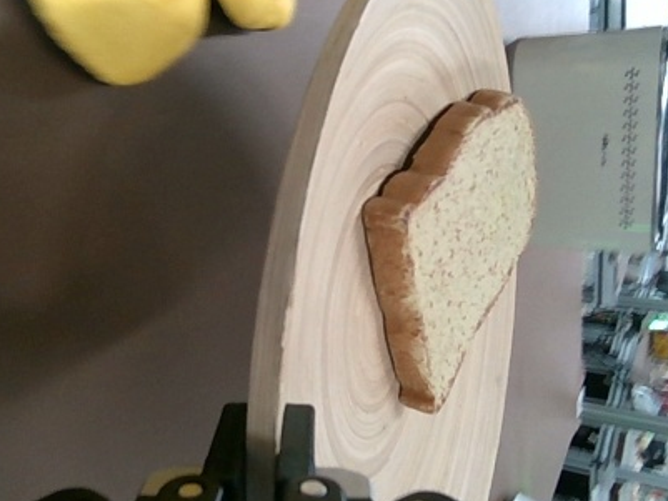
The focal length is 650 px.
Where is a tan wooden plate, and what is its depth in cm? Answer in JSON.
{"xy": [413, 42], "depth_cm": 23.4}
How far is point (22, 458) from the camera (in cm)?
23.7
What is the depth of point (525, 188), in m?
0.312
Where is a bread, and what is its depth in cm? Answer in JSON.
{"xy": [447, 223], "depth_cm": 25.4}
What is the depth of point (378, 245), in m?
0.237
